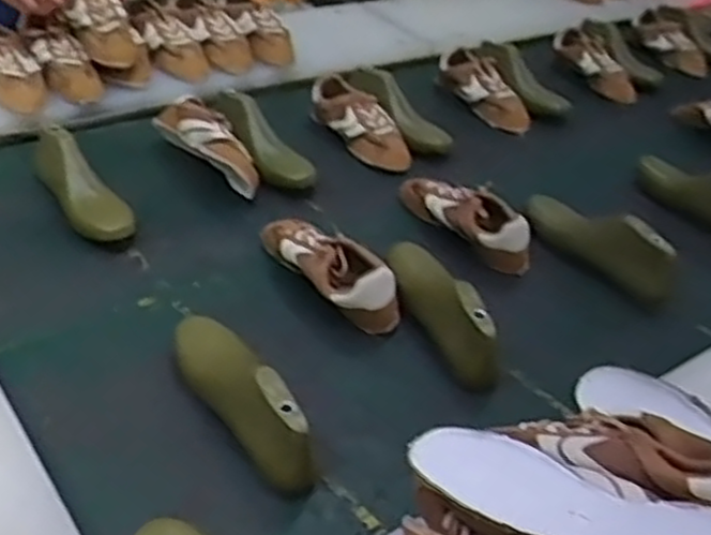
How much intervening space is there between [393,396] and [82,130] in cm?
64.4

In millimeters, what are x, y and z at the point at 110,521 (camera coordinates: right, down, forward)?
(-212, 220, 700)

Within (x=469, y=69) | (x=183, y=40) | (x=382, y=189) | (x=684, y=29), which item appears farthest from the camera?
(x=684, y=29)

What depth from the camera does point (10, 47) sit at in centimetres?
123.9

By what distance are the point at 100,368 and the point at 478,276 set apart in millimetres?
519

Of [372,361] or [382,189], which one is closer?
[372,361]

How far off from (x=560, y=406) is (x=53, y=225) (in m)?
0.66

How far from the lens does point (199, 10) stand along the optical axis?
1455mm

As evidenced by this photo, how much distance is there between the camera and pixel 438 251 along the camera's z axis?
113.6cm

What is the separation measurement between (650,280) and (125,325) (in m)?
0.68

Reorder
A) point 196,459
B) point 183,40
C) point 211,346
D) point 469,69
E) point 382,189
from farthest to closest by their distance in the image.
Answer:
point 469,69 → point 183,40 → point 382,189 → point 211,346 → point 196,459

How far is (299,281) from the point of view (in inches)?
39.40

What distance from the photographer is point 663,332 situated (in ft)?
3.53

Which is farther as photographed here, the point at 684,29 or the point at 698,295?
the point at 684,29

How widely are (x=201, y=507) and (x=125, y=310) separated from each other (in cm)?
29.4

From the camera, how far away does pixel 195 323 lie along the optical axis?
88.7 cm

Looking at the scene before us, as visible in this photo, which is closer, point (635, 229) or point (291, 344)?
point (291, 344)

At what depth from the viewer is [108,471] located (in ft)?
2.46

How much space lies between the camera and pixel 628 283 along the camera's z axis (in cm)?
112.9

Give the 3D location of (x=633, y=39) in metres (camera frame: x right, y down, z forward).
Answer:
(0.693, -0.569, 2.052)

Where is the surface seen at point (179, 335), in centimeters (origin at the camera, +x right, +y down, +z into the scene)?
(-19.1, 7.3, 87.9)

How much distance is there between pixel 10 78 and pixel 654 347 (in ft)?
3.24

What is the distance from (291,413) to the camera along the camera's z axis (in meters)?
0.73
